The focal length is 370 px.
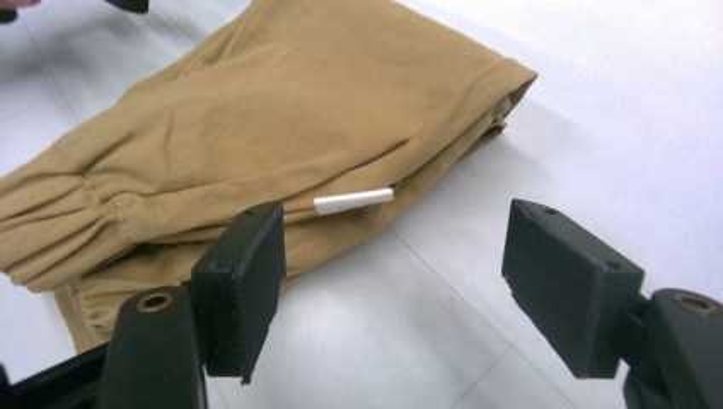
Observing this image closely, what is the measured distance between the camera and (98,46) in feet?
0.916

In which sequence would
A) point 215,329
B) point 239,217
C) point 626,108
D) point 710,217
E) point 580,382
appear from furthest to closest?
point 626,108 > point 710,217 > point 580,382 > point 239,217 > point 215,329

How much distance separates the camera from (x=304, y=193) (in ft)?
0.482

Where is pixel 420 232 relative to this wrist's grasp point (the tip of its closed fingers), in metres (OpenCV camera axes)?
(0.017, 0.006, 0.048)

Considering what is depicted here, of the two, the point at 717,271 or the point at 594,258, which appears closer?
the point at 594,258

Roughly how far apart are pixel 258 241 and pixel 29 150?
0.240 metres

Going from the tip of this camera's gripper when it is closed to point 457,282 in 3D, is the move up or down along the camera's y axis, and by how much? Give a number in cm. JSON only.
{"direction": "down", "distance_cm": 2.5}

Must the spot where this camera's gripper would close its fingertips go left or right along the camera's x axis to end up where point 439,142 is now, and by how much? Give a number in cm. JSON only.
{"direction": "right", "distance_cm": 2.3}

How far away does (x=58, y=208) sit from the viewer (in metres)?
0.154

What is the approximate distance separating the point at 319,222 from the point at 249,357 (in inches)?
3.26

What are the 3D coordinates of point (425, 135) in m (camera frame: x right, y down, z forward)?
(0.027, -0.028, 0.153)

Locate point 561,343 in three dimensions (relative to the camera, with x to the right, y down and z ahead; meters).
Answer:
(0.043, 0.030, 0.078)

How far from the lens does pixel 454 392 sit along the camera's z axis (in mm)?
130

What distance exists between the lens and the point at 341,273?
15.7 centimetres

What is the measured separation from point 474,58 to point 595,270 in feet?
0.415

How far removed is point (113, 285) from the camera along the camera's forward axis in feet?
0.488

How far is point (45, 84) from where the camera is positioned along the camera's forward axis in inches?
10.32

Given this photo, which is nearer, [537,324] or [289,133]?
[537,324]

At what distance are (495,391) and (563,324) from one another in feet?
0.213

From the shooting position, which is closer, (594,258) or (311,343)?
(594,258)

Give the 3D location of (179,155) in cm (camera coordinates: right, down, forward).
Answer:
(-8.0, -2.1, 16.3)

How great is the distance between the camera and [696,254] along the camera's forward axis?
141 millimetres

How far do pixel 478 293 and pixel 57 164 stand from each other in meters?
0.187

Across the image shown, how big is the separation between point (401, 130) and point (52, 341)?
0.178m

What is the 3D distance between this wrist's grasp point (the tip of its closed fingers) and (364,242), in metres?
0.051

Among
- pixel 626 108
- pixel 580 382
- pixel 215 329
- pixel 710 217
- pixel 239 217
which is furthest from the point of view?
pixel 626 108

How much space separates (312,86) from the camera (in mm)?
184
